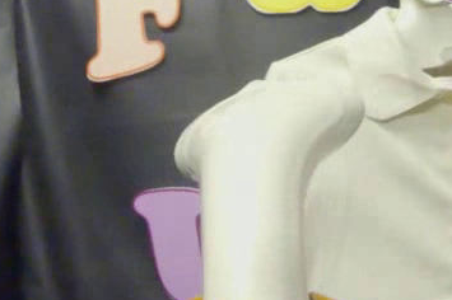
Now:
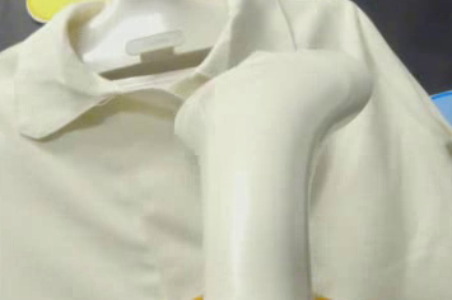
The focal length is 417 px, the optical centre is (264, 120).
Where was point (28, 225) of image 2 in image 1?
[374, 187]
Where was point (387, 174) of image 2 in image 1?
out of view
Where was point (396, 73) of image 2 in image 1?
out of view
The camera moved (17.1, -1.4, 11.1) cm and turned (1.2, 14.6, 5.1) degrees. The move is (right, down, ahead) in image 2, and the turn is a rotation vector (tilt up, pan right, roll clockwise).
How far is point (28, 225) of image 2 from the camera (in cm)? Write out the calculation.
In image 1: (374, 187)
Lens distortion: too large to triangulate
Depth ≈ 24.5 cm
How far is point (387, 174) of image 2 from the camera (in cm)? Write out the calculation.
In image 1: out of view, so can't triangulate
Depth ≈ 30.0 cm
